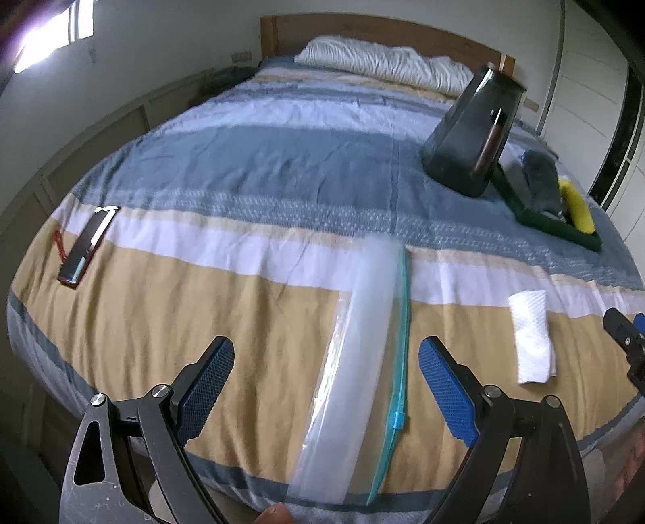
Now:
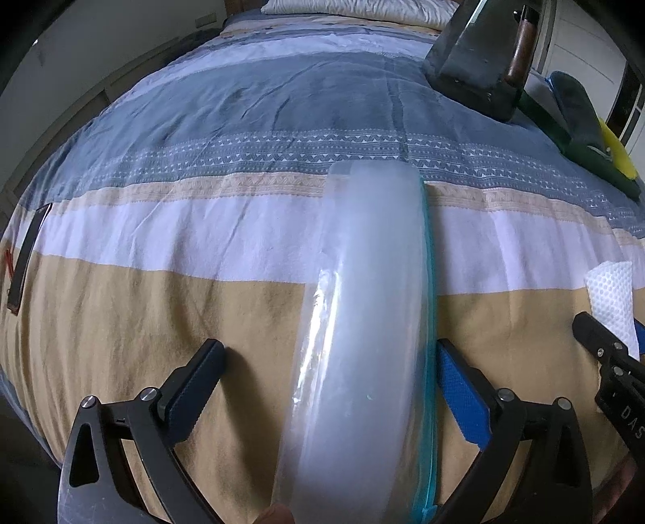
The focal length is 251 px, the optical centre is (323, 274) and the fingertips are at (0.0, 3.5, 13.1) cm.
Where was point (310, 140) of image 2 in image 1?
[340, 213]
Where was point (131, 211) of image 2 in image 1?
[222, 235]
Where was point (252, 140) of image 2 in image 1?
[305, 207]
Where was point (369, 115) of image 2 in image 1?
[376, 198]
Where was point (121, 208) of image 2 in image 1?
[212, 231]
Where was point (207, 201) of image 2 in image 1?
[280, 241]
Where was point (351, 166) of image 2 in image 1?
[364, 236]
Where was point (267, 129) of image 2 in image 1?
[313, 201]
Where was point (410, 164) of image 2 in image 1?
[395, 234]
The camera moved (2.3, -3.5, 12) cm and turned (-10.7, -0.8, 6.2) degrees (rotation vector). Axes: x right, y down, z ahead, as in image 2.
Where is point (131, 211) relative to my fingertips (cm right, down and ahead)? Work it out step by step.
Match in image 1: (222, 235)
Lens distortion: too large to triangulate
Estimated depth ≈ 14.2 cm
Right of the camera ≈ -14.4 cm
Down from the camera ≈ -4.8 cm
Offset = (right, down, depth) - fingertips = (-14.4, -4.8, 14.2) - (0.0, 3.5, 13.1) = (-14.4, -8.3, 1.1) cm
Between the fingers? no
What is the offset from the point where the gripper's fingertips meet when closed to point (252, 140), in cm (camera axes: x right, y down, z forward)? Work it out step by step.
Match in image 1: (305, 207)
Lens distortion: too large to triangulate
Estimated depth ≈ 16.5 cm
Right of the camera ≈ -5.4 cm
Down from the camera ≈ -10.2 cm
Offset = (right, down, depth) - fingertips = (-5.4, -10.2, 16.5) - (0.0, 3.5, 13.1) = (-5.4, -13.7, 3.4) cm
Between the fingers? no
